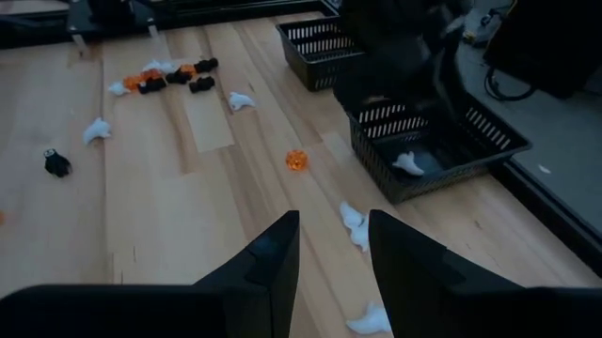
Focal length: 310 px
Operator: Compute the depth of point <378, 221> in camera coordinates. Report lengths in metres. Reply in plain English.
Robot: As far as I can tell, point <378, 221> is 0.094 meters from the camera.
Operator: Compute the depth of point <467, 239> in camera coordinates. Report lengths in metres. Reply in plain English.
Robot: As far as I can tell, point <467, 239> is 0.282 meters from the camera.
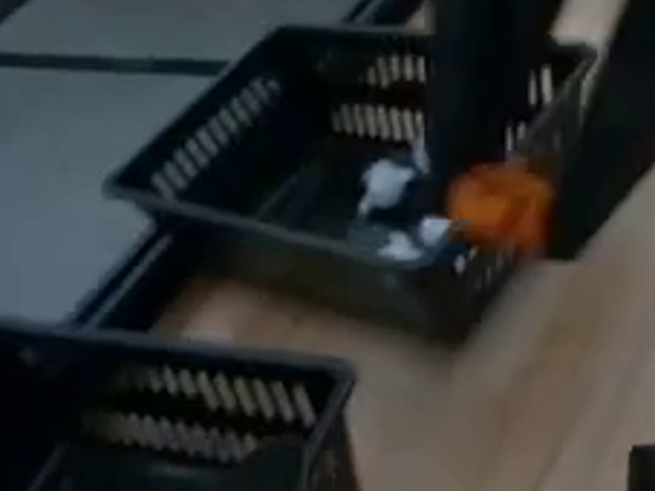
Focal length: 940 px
Operator: Compute the depth of point <232, 397> in camera coordinates. Report lengths in metres. Reply in plain English.
Robot: As far as I can tell, point <232, 397> is 0.276 meters from the camera.
Operator: Compute the depth of point <379, 486> in camera coordinates. Report lengths in metres. Reply in plain English.
Robot: As far as I can tell, point <379, 486> is 0.278 meters from the camera.
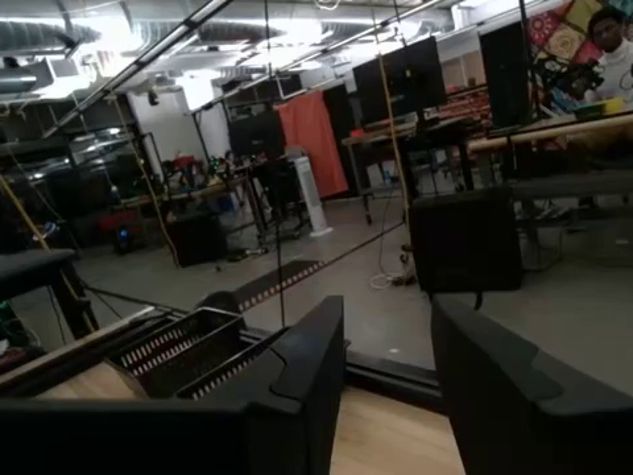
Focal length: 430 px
Operator: Compute the depth of point <305, 21> in camera coordinates. Report lengths in metres. Reply in plain English.
Robot: As far as I can tell, point <305, 21> is 4.859 meters from the camera.
Operator: Compute the depth of point <144, 247> in camera coordinates. Report lengths in metres. Reply in plain English.
Robot: As far as I can tell, point <144, 247> is 5.750 meters from the camera.
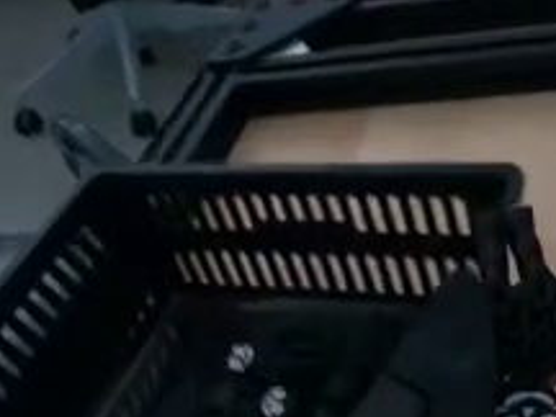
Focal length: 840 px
Operator: Compute the depth of point <292, 191> in camera coordinates. Report lengths in metres. Reply in plain English.
Robot: As far as I can tell, point <292, 191> is 0.269 meters from the camera.
Operator: Compute the depth of point <176, 68> in camera coordinates. Report lengths in metres. Reply in plain English.
Robot: As far as I can tell, point <176, 68> is 2.298 meters from the camera.
